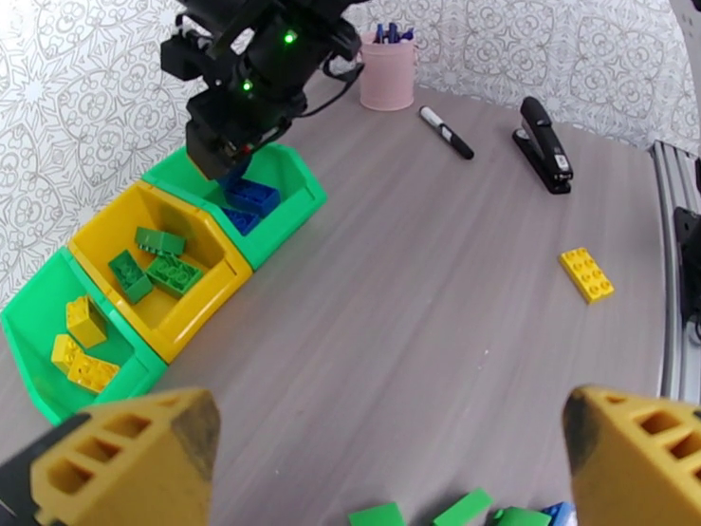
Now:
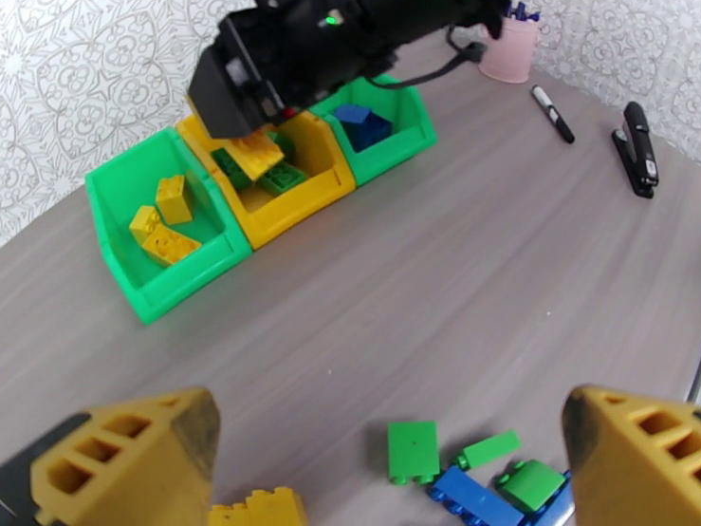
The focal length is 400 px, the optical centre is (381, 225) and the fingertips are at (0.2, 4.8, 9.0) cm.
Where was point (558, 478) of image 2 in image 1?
[543, 517]
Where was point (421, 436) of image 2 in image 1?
[385, 519]
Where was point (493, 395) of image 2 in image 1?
[450, 455]
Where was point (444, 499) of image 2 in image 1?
out of view
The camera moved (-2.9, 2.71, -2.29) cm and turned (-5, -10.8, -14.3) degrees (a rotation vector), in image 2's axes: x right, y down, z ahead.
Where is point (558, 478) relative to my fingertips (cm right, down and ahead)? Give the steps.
In image 1: (543, 517)
Lens distortion: too large to triangulate
Depth by eye ≈ 20.3 cm
Right of the camera ≈ 11.9 cm
Down from the camera ≈ 17.0 cm
From the fingertips = (right, down, depth) − fingertips = (11.9, 17.0, 20.3) − (0.2, 4.8, 9.0) = (11.7, 12.2, 11.3) cm
If I closed now, would that point be between the fingertips? no
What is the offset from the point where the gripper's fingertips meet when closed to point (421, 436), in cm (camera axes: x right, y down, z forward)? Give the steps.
In image 1: (385, 519)
Lens distortion: too large to triangulate
Depth by eye ≈ 23.1 cm
Right of the camera ≈ 2.6 cm
Down from the camera ≈ 13.8 cm
From the fingertips = (right, down, depth) − fingertips = (2.6, 13.8, 23.1) − (0.2, 4.8, 9.0) = (2.4, 9.0, 14.1) cm
If I closed now, would that point be between the fingertips? no
